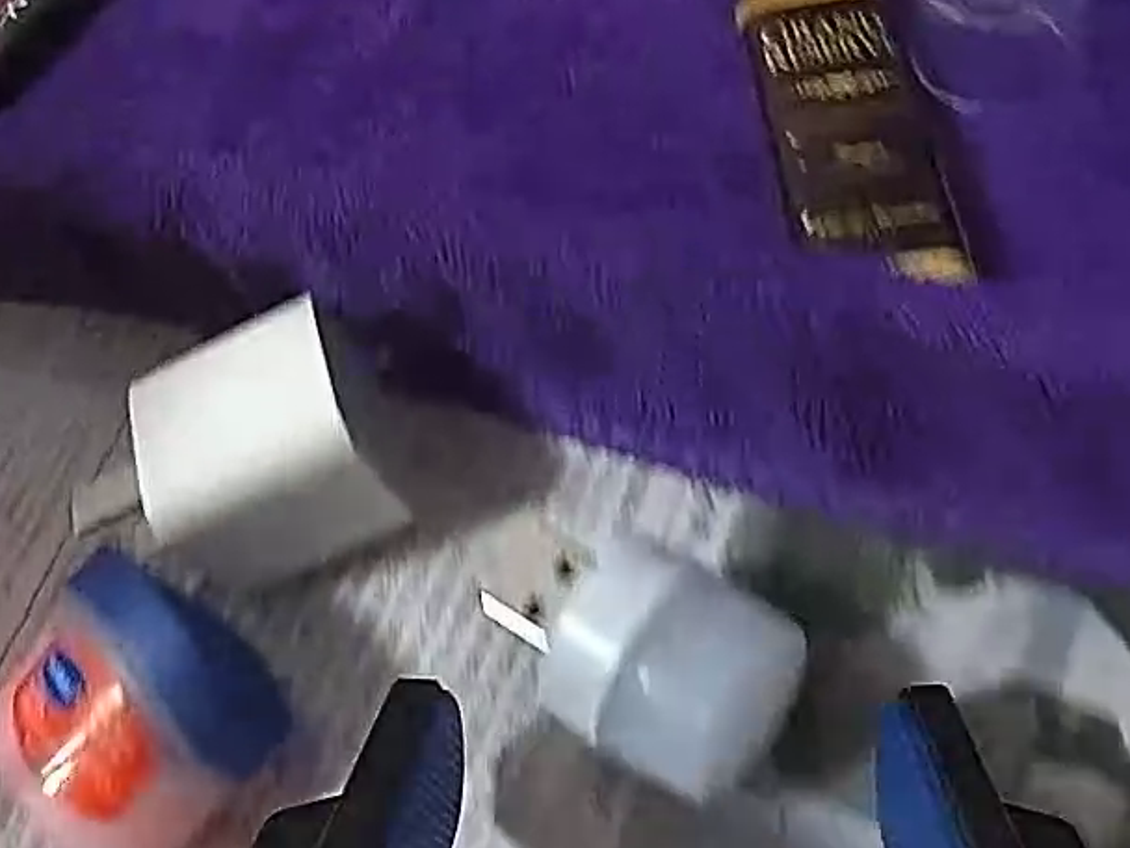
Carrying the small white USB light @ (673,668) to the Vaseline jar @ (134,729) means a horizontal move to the left in the frame.
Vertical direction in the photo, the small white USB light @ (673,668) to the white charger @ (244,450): up.
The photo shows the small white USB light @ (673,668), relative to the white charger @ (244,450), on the right.
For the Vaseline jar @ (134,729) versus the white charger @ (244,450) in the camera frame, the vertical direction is down.
